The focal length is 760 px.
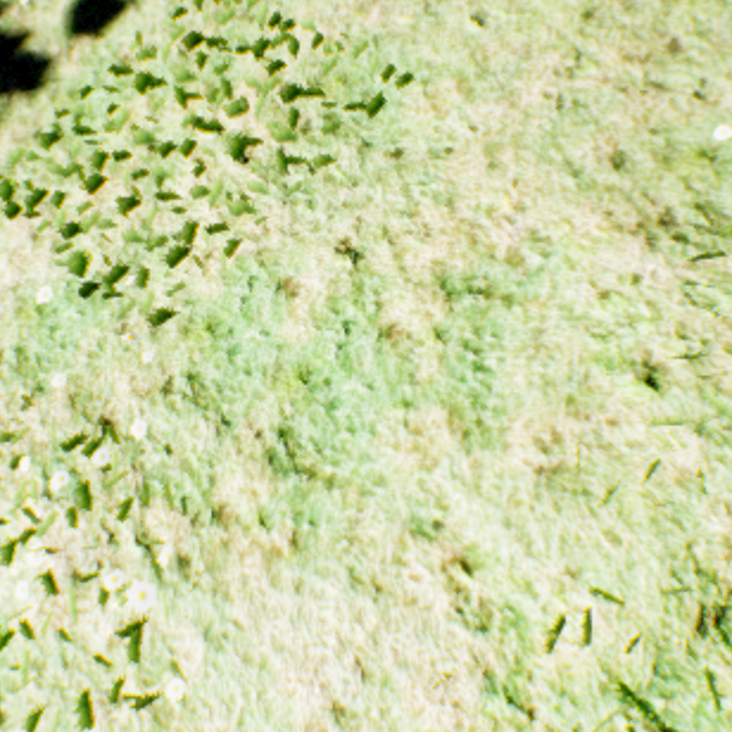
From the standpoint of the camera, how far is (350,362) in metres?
2.56

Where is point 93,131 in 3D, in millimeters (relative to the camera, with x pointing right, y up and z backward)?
(-1318, 1136, -3475)

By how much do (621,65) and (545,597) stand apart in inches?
72.7

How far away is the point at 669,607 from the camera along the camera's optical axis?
6.87ft

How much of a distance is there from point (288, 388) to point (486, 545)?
0.81 metres

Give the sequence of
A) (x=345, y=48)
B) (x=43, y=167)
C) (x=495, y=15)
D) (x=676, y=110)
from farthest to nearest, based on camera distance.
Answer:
1. (x=43, y=167)
2. (x=345, y=48)
3. (x=495, y=15)
4. (x=676, y=110)

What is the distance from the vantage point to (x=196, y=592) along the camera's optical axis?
249 cm

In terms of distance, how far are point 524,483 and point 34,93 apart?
10.5 ft

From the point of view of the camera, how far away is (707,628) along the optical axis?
6.73 feet

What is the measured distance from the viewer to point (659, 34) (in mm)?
2725

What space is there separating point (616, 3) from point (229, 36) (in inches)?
68.6

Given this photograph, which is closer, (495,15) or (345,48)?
(495,15)

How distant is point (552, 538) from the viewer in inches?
87.7

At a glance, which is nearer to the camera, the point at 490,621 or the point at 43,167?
the point at 490,621

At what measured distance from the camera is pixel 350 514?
2.35 m

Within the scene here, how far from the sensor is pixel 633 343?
2.35 meters

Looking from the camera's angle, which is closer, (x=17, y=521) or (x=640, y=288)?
(x=640, y=288)

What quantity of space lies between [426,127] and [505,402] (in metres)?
1.16

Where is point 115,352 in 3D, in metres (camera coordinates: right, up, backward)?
(-0.99, 0.06, -2.94)

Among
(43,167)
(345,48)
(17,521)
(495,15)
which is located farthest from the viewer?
(43,167)

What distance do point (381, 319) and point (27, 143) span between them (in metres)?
2.26

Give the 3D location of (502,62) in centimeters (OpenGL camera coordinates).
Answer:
(53, 119, -290)

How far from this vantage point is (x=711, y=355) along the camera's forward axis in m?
2.27
